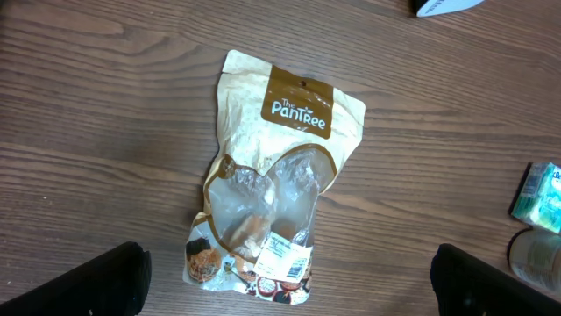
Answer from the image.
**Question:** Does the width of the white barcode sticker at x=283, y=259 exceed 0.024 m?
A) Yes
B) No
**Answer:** A

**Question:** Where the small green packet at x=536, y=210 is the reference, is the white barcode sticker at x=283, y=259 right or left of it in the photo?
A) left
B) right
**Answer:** A

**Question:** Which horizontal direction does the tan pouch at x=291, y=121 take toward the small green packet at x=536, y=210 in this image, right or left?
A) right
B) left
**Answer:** A

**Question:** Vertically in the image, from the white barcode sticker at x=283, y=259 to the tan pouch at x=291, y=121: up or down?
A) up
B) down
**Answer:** A

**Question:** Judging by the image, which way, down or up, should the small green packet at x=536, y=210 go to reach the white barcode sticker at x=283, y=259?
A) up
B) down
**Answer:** B

